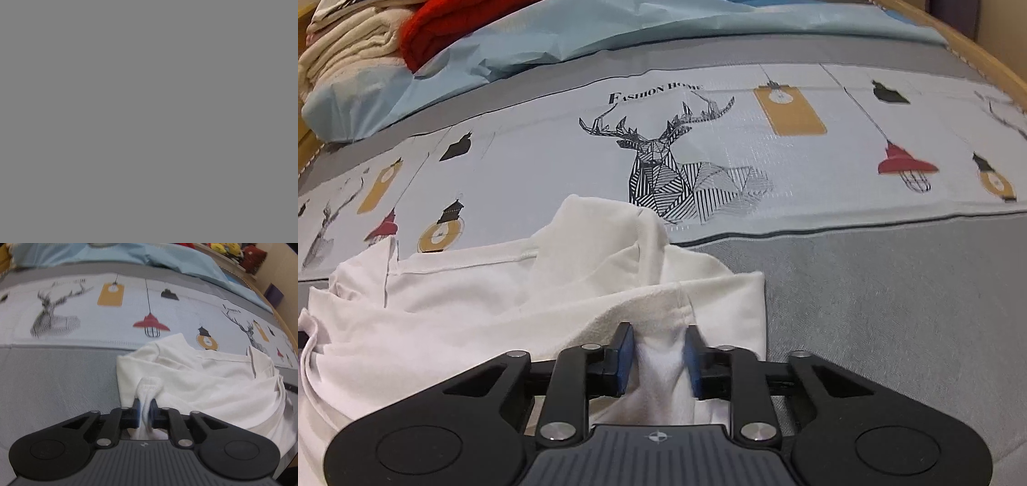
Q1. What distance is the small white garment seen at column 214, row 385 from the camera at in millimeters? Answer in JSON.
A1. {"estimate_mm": 207}

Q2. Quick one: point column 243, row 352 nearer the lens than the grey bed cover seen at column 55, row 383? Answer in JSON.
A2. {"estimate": false}

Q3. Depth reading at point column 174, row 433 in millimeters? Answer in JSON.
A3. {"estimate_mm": 67}

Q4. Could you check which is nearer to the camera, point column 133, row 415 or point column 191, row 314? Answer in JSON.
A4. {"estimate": "point column 133, row 415"}

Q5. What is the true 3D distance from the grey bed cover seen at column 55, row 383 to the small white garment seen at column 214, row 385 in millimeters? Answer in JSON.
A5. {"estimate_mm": 253}

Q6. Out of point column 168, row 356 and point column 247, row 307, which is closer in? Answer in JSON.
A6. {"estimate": "point column 168, row 356"}

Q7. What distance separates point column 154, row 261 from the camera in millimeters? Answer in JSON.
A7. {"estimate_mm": 474}

